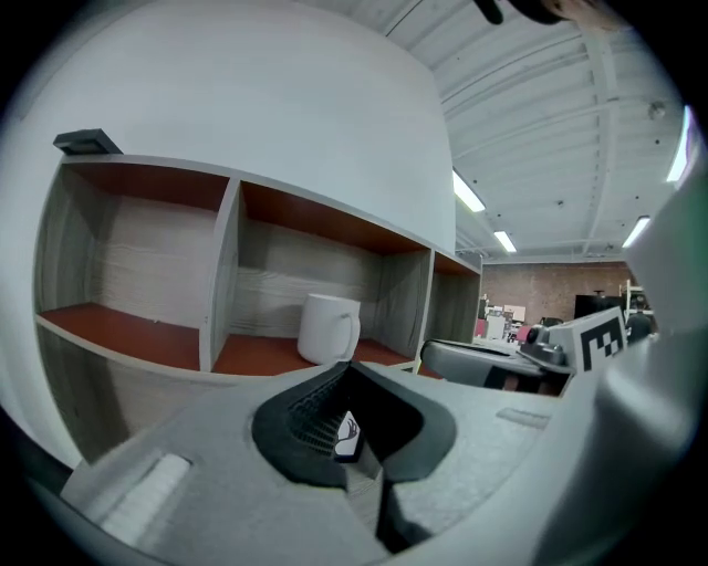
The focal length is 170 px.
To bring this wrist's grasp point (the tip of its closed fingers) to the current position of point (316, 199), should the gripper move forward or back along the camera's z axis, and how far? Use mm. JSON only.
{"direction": "forward", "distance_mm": 68}

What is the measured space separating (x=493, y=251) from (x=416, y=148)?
17.026ft

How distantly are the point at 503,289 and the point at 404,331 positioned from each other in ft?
18.346

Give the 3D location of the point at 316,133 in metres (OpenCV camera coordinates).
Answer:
(-0.083, -0.337, 0.301)

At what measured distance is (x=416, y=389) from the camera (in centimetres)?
6.4

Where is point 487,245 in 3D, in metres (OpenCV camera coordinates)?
(3.649, -0.961, 3.793)

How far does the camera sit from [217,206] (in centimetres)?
19.8

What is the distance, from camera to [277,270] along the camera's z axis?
0.913ft

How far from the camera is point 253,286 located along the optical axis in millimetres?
259

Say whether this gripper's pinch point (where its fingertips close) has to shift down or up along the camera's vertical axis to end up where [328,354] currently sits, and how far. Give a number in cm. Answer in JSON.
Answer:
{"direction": "down", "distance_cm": 4.2}

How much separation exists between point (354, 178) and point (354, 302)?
0.294m

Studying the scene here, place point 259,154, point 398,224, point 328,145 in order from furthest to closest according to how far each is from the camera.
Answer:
point 398,224
point 328,145
point 259,154

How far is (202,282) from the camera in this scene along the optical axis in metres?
0.213

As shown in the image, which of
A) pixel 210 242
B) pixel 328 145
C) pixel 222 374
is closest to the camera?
pixel 222 374

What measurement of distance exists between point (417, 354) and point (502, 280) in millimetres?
5650

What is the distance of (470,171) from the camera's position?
1729mm

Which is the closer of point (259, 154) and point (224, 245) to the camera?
point (224, 245)

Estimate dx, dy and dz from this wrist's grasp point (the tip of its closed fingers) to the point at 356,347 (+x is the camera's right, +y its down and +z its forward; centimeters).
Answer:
(-0.2, 7.4, 19.5)

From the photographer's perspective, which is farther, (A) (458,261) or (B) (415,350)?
(A) (458,261)

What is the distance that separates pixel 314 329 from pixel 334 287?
134mm

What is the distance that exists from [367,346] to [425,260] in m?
0.201

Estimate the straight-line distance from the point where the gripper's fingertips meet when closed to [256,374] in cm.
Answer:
13.3

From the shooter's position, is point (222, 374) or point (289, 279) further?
point (289, 279)

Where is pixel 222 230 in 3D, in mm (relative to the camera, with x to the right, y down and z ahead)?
(-124, -48, 131)

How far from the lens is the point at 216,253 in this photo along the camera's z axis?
12.9 cm

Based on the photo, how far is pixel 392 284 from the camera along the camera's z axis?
0.353 meters

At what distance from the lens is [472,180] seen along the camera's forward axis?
1873 millimetres
